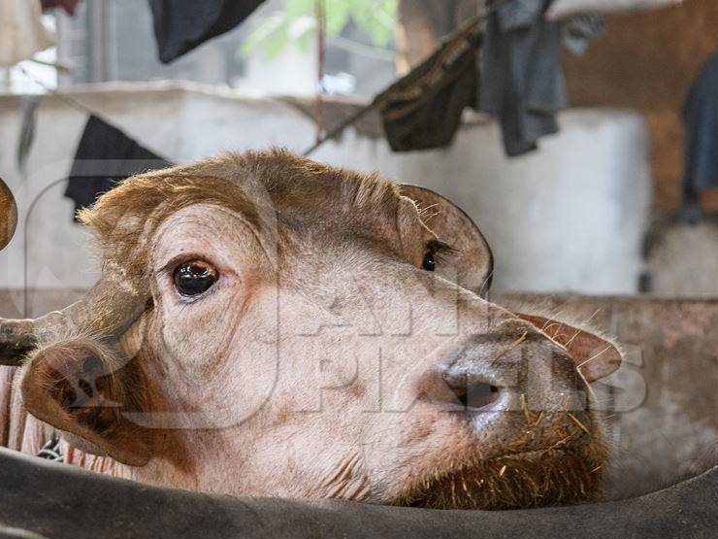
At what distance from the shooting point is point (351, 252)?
2131 mm

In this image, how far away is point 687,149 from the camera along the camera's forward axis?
762cm

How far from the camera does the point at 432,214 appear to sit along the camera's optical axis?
2.75m

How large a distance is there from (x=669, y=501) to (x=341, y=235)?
3.28 feet

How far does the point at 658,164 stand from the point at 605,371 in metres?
6.97

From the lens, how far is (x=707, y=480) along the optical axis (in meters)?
1.42

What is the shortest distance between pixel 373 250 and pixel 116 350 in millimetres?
608

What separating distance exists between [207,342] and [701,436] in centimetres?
344

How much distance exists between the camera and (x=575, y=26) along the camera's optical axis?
609cm

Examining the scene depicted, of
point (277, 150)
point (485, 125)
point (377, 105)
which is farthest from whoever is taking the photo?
point (485, 125)

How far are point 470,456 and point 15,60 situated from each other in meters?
4.54

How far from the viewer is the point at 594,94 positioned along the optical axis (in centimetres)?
899

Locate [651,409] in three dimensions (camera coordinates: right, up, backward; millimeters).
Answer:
(1436, -687, -4920)

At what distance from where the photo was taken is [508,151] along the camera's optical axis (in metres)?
6.48

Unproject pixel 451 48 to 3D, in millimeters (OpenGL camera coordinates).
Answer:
(565, 1352, -6105)

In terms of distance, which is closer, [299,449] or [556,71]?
[299,449]

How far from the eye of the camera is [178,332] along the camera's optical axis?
218cm

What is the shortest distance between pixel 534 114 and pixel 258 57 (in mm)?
14553

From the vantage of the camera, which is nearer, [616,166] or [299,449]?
[299,449]

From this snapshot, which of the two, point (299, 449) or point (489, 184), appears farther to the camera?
point (489, 184)

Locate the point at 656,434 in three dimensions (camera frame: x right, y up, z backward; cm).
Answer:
(145, -81, -489)

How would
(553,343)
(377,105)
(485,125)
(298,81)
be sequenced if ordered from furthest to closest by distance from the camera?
(298,81)
(485,125)
(377,105)
(553,343)

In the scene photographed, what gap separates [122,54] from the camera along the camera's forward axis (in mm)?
18088
